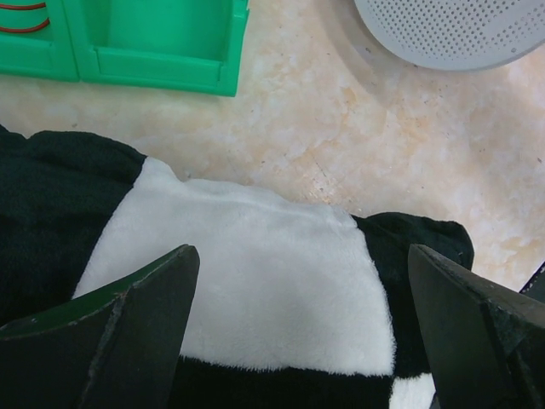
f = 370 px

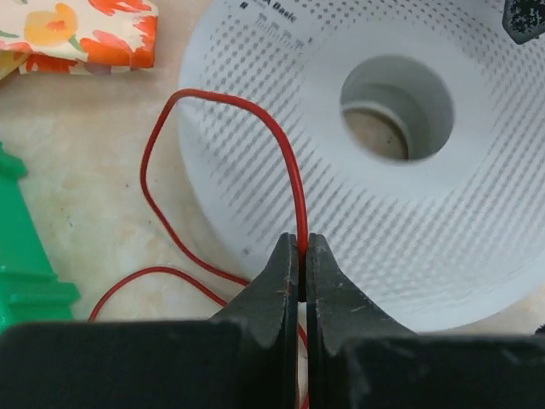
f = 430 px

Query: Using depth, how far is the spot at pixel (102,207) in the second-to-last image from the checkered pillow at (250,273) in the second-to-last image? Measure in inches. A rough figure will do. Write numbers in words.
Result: three inches
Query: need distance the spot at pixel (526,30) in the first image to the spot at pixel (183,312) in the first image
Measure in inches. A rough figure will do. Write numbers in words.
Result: thirteen inches
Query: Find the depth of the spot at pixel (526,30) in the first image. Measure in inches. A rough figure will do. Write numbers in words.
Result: eleven inches
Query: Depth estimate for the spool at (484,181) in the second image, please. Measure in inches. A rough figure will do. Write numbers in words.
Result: seven inches
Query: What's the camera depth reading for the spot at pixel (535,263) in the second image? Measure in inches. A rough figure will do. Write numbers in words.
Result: seven inches
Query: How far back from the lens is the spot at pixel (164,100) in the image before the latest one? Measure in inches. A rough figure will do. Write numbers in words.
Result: thirteen inches
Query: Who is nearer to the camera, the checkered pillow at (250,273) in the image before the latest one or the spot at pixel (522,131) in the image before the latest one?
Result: the checkered pillow at (250,273) in the image before the latest one
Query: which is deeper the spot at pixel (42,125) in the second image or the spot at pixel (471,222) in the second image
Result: the spot at pixel (42,125) in the second image
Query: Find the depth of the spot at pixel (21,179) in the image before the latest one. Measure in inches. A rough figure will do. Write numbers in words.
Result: seven inches
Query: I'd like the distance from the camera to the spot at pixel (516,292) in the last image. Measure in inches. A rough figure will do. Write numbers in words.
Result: seven inches
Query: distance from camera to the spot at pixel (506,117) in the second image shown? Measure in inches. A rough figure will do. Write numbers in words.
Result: eight inches
